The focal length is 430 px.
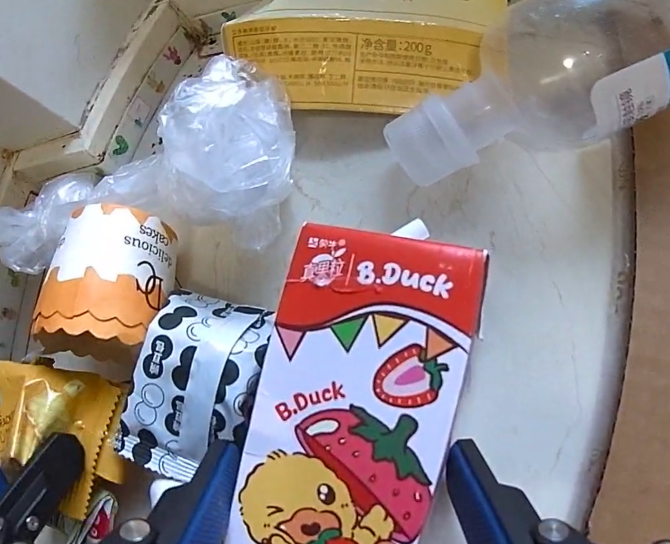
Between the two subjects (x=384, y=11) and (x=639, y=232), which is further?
(x=384, y=11)

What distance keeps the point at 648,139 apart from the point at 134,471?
243 millimetres

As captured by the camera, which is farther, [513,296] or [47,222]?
[47,222]

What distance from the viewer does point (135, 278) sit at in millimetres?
135

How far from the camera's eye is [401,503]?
0.088m

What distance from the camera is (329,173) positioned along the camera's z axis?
0.162m

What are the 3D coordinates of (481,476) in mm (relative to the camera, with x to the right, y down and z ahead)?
(36, 49, 90)

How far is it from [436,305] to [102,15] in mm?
219

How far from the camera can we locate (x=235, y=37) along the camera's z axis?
151 millimetres

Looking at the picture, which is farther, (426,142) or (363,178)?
(363,178)

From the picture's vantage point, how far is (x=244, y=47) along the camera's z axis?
0.153 metres

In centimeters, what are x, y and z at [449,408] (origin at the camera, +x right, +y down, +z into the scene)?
(2.7, 3.1, 9.2)

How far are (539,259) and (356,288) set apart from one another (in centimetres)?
6.5

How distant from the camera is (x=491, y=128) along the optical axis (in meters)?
0.122

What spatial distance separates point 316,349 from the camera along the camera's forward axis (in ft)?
0.348

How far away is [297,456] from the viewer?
3.90 inches

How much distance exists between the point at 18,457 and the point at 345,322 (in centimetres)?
12.3

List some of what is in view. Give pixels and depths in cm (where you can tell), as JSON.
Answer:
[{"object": "strawberry carton", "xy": [348, 449], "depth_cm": 9.6}, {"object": "yellow box", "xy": [376, 34], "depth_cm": 14.3}, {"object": "clear plastic bottle", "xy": [568, 68]}, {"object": "black-and-white patterned sachet", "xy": [196, 385], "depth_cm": 11.6}]
